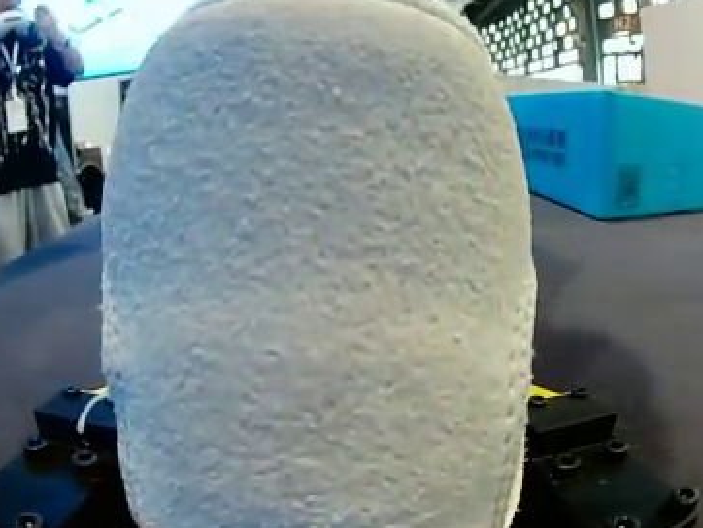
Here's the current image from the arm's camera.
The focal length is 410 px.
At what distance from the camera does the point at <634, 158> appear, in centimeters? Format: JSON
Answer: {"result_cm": 36.5}
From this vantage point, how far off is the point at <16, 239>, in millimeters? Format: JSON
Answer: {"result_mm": 1063}
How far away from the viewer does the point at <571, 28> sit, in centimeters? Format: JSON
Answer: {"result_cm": 524.4}
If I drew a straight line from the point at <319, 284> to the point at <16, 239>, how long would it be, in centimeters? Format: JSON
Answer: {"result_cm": 153.4}
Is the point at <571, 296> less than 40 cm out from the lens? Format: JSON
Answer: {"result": true}
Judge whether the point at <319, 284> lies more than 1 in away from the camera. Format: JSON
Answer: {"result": true}
